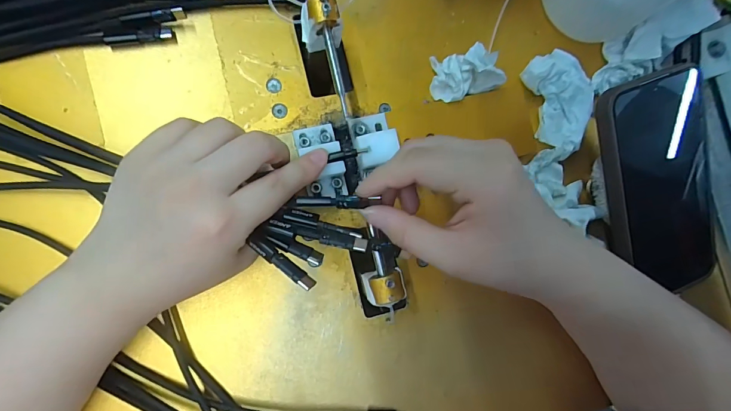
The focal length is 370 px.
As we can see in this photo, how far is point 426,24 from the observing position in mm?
275

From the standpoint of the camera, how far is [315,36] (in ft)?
0.743

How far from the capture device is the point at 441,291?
0.835 feet

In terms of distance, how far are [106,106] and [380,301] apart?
211 millimetres

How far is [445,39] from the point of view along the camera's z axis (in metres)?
0.275

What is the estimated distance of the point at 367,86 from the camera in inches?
10.34

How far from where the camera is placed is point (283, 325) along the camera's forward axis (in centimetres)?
23.9

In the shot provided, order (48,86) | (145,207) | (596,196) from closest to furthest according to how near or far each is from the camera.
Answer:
1. (145,207)
2. (48,86)
3. (596,196)

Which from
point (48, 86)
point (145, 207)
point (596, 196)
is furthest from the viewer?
point (596, 196)

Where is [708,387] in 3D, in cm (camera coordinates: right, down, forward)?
(19.0, 10.1, 20.4)

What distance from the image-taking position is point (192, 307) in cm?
23.2

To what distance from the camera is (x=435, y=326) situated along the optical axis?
10.09 inches

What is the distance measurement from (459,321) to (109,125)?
10.37 inches

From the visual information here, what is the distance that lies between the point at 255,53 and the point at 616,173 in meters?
0.256

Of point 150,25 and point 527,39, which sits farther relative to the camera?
point 527,39

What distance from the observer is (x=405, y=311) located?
25.4 cm

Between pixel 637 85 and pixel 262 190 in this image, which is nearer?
pixel 262 190

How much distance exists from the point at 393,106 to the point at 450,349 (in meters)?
0.177

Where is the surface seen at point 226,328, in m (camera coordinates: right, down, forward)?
(-0.088, 0.078, 0.234)

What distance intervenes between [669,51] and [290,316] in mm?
341

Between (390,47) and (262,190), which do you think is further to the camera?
(390,47)

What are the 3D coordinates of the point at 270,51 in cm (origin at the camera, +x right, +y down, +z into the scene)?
(-6.5, -10.6, 25.3)
